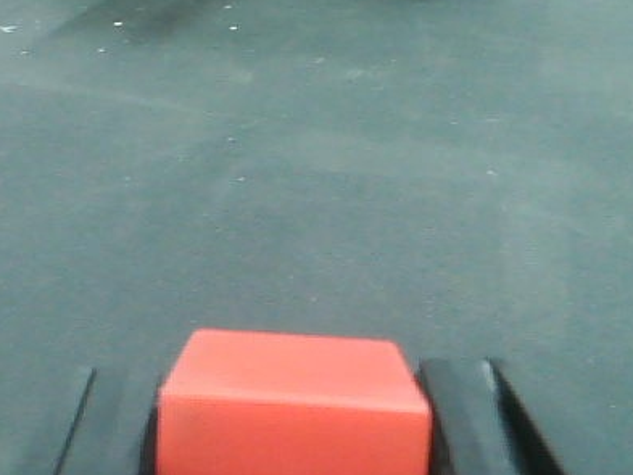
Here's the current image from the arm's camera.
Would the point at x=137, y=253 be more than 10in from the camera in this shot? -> Yes
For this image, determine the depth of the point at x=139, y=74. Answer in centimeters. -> ~86cm
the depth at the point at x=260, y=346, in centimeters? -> ~11cm
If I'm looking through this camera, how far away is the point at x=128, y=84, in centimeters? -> ~84cm
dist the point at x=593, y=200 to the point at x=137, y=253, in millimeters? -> ~374mm
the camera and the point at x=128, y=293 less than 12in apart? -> No
